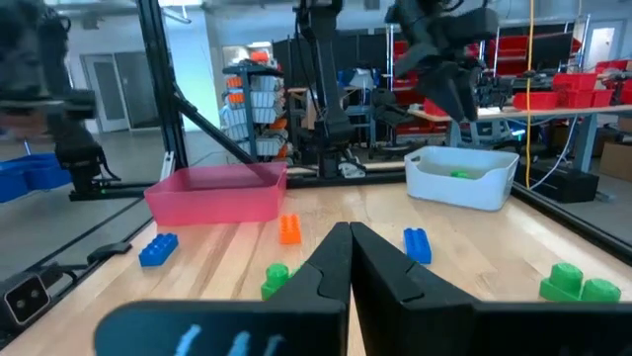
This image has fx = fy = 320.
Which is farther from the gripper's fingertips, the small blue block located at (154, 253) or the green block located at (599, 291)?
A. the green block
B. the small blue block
B.
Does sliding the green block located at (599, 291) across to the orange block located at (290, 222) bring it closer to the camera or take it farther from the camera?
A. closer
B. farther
B.
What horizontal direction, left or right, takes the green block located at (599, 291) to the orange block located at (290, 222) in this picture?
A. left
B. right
A.
